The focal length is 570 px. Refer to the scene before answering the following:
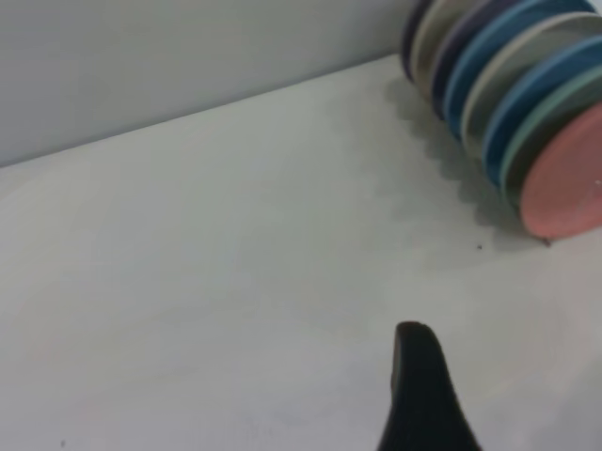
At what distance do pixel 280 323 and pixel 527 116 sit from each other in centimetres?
31.6

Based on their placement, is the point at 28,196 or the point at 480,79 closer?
the point at 480,79

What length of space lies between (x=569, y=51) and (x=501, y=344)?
0.289 m

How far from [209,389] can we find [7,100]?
0.386 meters

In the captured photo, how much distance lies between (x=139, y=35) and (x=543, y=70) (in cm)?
42.2

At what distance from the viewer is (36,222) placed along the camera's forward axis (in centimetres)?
65.4

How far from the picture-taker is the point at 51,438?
1.729 ft

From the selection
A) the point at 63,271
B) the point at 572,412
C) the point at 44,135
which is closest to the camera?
the point at 572,412

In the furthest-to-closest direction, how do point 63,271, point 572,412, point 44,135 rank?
point 44,135, point 63,271, point 572,412

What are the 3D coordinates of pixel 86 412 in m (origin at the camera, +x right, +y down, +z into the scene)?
(-0.206, 0.167, 0.541)

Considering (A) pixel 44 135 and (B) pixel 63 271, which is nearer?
(B) pixel 63 271

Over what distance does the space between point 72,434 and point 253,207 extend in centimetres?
29.9

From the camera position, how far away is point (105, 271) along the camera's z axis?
622mm

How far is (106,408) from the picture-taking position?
54.3 centimetres

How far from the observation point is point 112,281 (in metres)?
0.615

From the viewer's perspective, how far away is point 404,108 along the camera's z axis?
76.7 cm

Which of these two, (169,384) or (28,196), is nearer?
(169,384)

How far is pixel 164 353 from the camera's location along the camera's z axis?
0.573 metres

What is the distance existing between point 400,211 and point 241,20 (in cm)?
29.4

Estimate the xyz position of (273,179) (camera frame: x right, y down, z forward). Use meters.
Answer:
(-0.041, -0.064, 0.696)

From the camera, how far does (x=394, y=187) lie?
2.278ft

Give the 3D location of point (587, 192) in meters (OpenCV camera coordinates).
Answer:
(0.285, -0.041, 0.592)

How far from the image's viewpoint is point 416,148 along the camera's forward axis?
0.729 metres
